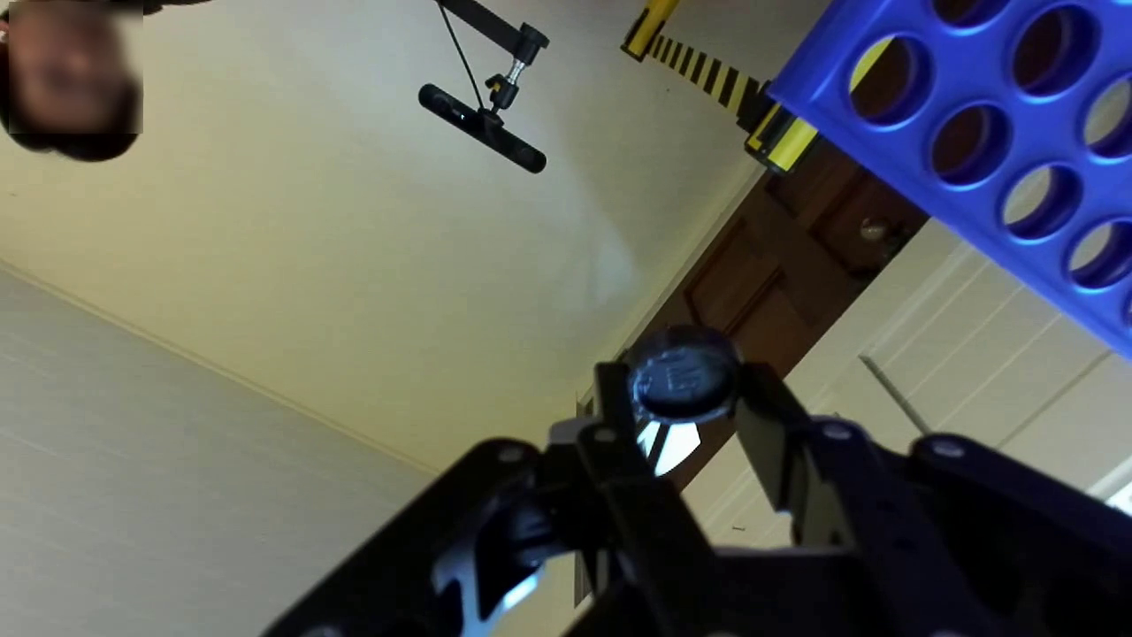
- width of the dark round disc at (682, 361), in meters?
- About 0.028 m.
